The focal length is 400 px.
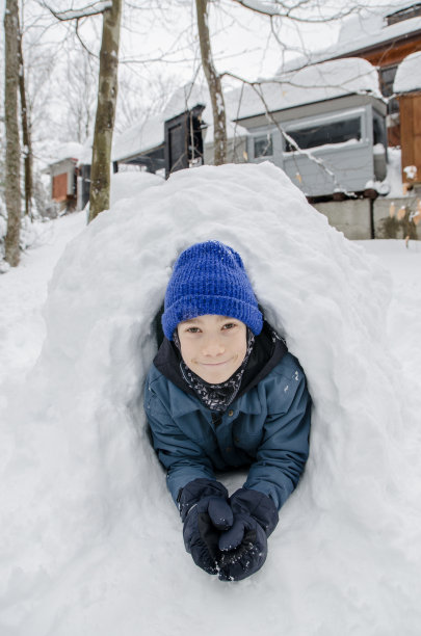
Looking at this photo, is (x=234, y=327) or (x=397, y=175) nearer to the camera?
(x=234, y=327)

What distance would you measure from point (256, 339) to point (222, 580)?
0.81 meters

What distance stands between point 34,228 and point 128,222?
732cm

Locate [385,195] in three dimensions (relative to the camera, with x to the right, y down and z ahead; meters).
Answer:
(3.24, -2.26, 7.43)

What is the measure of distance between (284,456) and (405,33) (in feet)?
41.5

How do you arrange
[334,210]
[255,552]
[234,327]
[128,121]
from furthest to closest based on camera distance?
[128,121], [334,210], [234,327], [255,552]

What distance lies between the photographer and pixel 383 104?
8.00 metres

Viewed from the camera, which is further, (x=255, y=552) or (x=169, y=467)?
(x=169, y=467)

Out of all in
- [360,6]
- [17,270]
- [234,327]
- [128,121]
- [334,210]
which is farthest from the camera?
[128,121]

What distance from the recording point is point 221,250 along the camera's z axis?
1469 mm

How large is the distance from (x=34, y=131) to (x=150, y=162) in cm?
974

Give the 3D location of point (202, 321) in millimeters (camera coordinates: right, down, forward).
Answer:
(-28, 12, 1363)

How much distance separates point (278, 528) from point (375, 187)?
24.0ft

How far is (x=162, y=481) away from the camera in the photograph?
5.23 ft

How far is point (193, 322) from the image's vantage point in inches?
54.2

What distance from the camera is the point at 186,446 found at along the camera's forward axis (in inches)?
61.3

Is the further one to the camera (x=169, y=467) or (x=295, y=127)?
(x=295, y=127)

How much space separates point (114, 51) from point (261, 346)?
4219 mm

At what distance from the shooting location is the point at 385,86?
11.0m

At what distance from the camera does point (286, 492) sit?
141 cm

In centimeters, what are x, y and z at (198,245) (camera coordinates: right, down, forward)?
(-5, -27, 149)

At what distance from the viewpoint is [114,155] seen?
13117 millimetres

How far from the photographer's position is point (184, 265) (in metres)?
1.47
